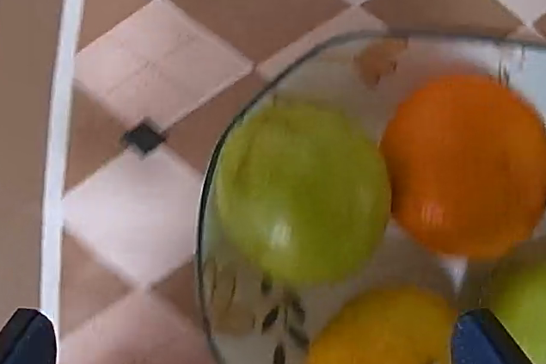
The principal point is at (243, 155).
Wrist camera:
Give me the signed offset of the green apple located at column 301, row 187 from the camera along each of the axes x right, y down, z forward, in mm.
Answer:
[14, 6, 145]
